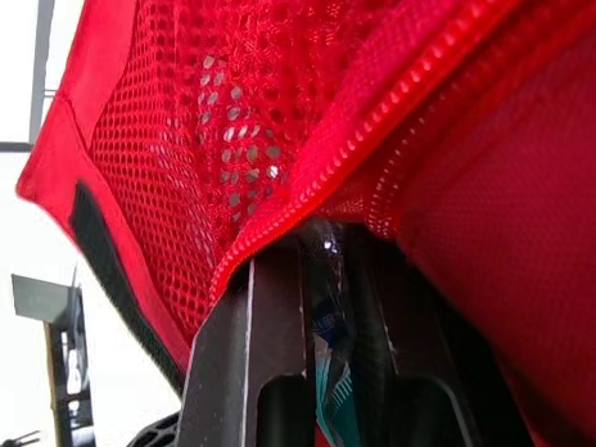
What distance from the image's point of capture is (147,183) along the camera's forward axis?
0.132m

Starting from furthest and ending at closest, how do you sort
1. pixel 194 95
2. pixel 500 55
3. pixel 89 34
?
pixel 89 34, pixel 194 95, pixel 500 55

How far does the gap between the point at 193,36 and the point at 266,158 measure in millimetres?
34

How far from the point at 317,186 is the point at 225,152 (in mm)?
44

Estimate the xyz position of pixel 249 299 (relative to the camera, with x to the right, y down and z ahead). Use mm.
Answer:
(-6, 10, 67)

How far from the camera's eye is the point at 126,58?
13.6cm

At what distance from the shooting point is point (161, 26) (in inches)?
4.55

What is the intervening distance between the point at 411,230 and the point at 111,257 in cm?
12.9

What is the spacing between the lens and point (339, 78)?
0.257ft

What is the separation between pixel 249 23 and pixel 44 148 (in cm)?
13.8

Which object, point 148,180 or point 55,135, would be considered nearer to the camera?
point 148,180

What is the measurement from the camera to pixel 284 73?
0.295 ft

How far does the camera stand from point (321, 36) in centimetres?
8.2

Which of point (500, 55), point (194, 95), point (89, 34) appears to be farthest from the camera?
point (89, 34)

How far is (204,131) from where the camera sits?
11.1cm

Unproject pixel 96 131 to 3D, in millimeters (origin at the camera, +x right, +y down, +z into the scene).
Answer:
(-65, -30, 158)

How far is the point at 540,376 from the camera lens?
66 millimetres

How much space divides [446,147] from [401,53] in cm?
1.2

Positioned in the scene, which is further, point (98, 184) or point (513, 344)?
point (98, 184)

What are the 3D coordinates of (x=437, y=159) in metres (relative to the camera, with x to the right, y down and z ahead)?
(0.017, -0.008, 0.061)

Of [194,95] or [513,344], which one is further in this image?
[194,95]

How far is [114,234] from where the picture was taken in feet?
0.532

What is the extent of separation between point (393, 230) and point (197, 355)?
31 mm
